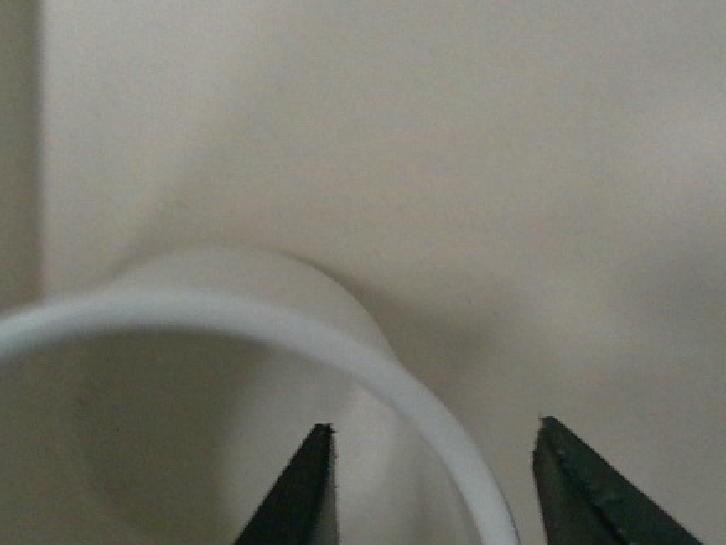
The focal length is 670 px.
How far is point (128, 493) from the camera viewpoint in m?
0.164

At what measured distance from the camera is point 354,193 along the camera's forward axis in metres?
0.168

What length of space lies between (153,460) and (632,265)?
0.444 ft

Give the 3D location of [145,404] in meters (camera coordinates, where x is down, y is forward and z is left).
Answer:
(0.033, 0.164, 0.054)

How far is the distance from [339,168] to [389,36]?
1.36 inches

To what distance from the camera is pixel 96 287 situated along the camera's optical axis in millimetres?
161

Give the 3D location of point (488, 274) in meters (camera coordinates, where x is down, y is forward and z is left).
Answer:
(0.000, 0.175, -0.033)

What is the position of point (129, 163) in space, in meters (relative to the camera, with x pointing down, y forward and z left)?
(-0.026, 0.159, 0.056)

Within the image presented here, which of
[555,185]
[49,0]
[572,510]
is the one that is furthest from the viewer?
[555,185]

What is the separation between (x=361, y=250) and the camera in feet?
0.556

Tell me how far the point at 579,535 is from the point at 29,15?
0.155 m

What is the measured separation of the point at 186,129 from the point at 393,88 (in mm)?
51

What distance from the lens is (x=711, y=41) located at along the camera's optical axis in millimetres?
177

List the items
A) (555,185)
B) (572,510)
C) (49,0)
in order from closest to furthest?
1. (572,510)
2. (49,0)
3. (555,185)

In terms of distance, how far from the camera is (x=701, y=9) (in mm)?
176

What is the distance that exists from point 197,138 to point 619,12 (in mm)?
112

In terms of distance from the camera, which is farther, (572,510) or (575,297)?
(575,297)

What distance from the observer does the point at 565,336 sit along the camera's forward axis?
0.180 metres

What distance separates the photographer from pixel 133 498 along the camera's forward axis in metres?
0.165

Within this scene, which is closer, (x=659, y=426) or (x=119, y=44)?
(x=119, y=44)

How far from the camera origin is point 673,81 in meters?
0.177

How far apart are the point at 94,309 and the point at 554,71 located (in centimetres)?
13.3
